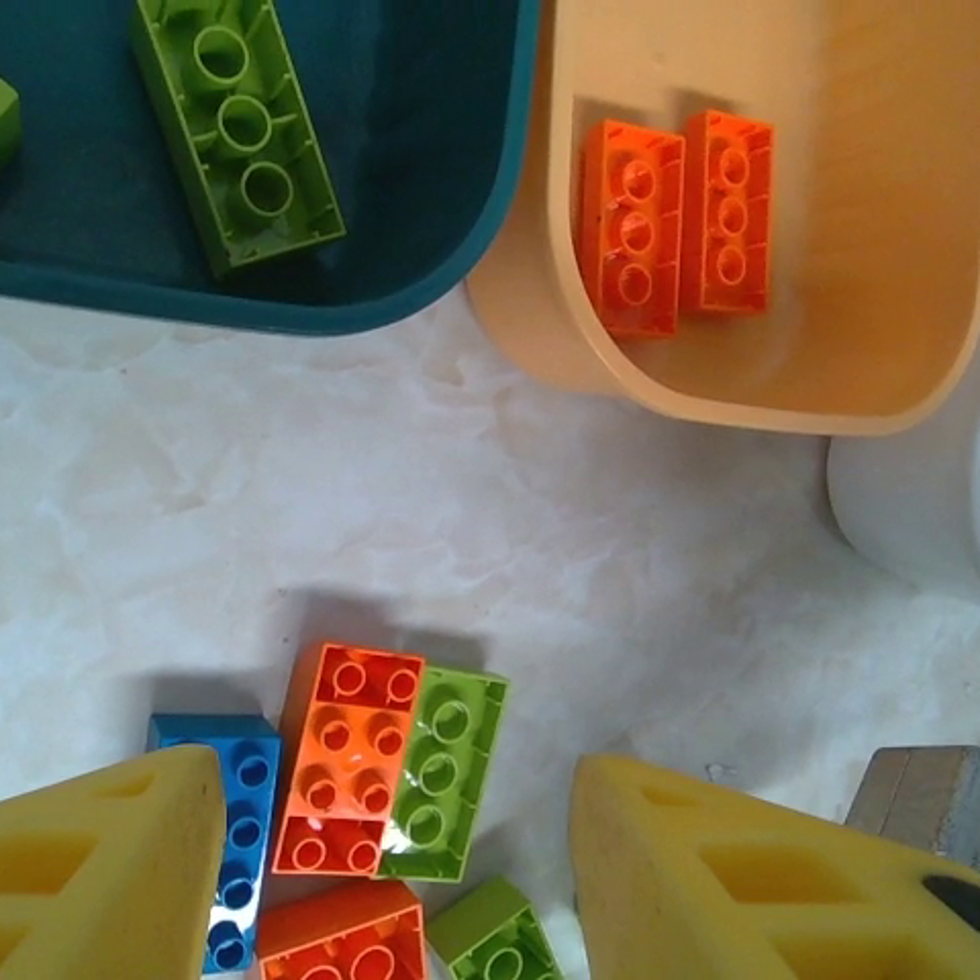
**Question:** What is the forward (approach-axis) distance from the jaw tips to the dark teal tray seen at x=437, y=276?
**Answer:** 10.3 cm

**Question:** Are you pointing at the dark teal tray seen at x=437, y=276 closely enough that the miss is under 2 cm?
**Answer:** no

